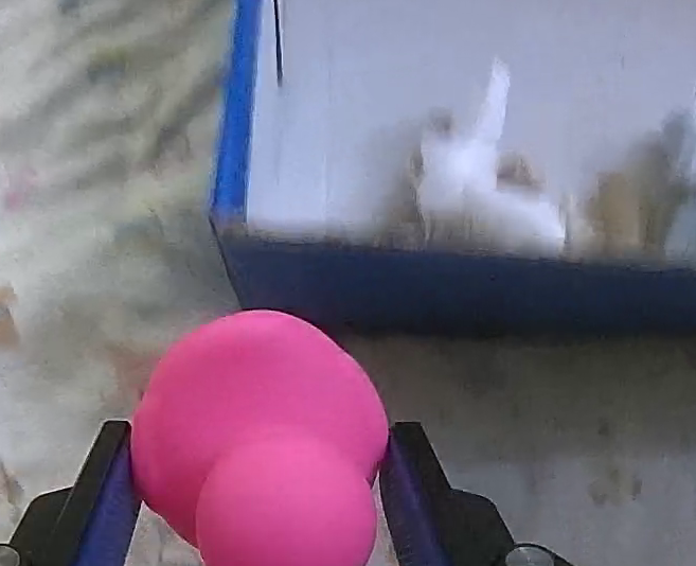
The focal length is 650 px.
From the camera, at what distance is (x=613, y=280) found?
155mm

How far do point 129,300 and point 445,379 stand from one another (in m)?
0.12

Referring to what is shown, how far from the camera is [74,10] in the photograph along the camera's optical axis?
28.7 cm

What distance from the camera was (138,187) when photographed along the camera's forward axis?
10.06 inches

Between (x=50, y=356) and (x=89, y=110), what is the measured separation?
0.12 m

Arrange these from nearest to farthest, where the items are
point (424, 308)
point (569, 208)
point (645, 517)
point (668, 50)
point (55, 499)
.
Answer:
point (55, 499), point (424, 308), point (645, 517), point (569, 208), point (668, 50)

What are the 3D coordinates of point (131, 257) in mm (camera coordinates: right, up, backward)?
(-80, 10, -233)

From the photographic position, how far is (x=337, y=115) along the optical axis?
270mm

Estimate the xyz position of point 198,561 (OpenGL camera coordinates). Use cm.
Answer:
(-4.7, -9.2, -19.8)

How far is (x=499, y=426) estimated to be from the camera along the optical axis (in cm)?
22.7

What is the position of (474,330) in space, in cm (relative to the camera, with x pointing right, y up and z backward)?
(4.5, -1.7, -22.9)

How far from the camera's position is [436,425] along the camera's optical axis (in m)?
0.23

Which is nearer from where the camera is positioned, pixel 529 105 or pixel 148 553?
pixel 148 553

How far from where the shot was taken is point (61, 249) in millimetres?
234

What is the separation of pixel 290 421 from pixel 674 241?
20.8 cm

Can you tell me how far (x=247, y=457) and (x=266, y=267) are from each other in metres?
0.07

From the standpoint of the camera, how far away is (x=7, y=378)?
210 millimetres

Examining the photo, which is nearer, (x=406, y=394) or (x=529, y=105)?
(x=406, y=394)

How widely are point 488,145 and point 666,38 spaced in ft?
0.49

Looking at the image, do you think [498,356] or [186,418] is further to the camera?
[498,356]

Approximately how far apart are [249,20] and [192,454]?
104 mm

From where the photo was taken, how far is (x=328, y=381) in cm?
10.6

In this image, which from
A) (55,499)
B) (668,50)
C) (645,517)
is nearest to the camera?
(55,499)
